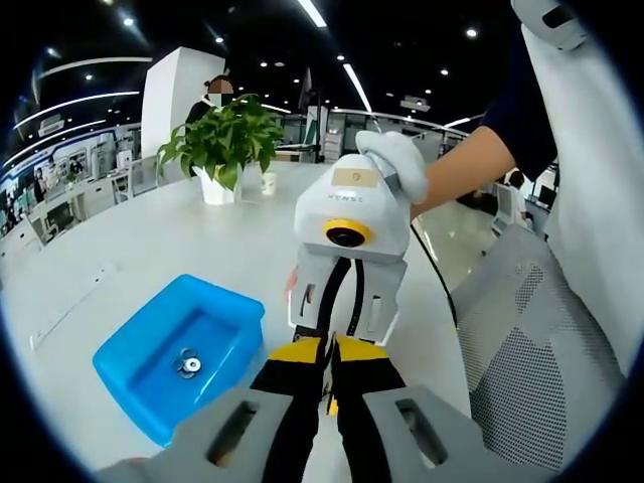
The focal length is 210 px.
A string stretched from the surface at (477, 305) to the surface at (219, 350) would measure 14 inches.
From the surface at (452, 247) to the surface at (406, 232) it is 112 inches.
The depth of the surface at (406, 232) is 5 inches.
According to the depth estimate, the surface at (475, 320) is 9 inches from the camera.
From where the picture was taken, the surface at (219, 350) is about 7 inches away.
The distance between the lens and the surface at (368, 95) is 172 inches.
